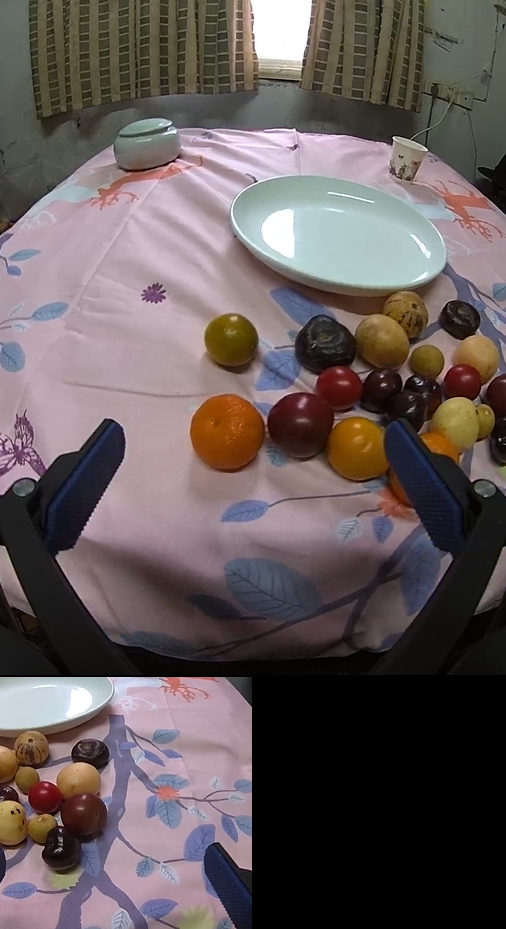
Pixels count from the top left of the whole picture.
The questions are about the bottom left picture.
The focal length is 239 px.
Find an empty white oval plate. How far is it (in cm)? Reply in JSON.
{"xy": [39, 699], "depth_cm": 39.2}
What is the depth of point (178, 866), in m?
0.189
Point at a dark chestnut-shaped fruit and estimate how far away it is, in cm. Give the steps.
Position in the image: (61, 849)
Edge pixels: (44, 844), (81, 855)
Size in pixels = sqrt((81 - 44)^2 + (855 - 844)^2) = 39 px
Physical size: about 3.1 cm
Distance = focal length * physical size / size in pixels = 239 * 3.1 / 39 = 19.0 cm
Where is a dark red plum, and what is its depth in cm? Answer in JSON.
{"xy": [84, 816], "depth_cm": 19.8}
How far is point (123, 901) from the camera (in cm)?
15.6
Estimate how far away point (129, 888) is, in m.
0.176
